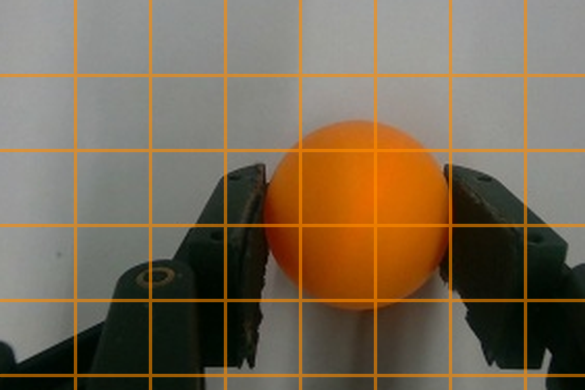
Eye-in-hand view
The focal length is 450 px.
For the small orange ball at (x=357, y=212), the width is 33mm.
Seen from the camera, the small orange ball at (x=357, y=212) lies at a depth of 72mm.
